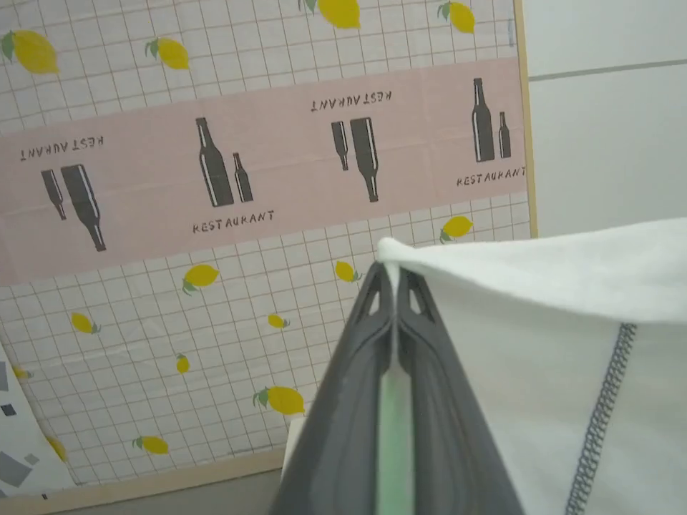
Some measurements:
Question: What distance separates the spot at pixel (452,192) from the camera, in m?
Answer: Close to 0.799 m.

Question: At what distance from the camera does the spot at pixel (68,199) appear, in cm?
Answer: About 76.6 cm from the camera.

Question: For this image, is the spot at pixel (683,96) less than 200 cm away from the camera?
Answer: yes

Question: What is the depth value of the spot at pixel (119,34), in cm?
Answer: Roughly 69.1 cm.

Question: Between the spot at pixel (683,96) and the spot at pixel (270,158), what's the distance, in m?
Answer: That's roughly 1.229 m.

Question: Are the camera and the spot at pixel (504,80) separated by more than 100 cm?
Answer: no

